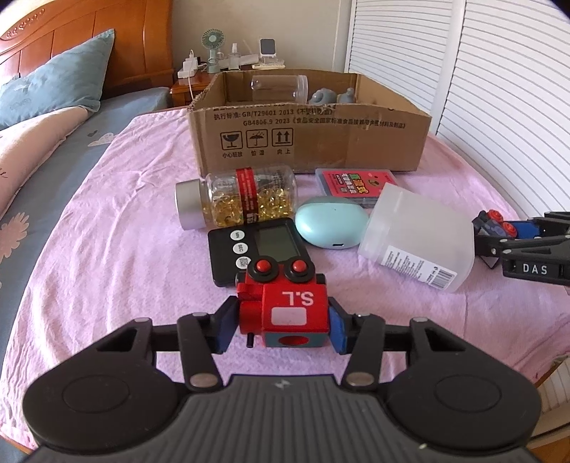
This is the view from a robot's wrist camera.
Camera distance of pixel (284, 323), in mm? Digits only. 127
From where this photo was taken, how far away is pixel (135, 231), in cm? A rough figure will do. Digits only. 21
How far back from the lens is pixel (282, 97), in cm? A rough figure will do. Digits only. 40
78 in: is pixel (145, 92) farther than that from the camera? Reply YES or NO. NO.
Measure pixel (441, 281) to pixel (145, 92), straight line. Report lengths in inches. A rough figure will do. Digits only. 45
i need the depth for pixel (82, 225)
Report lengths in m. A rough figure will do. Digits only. 0.22
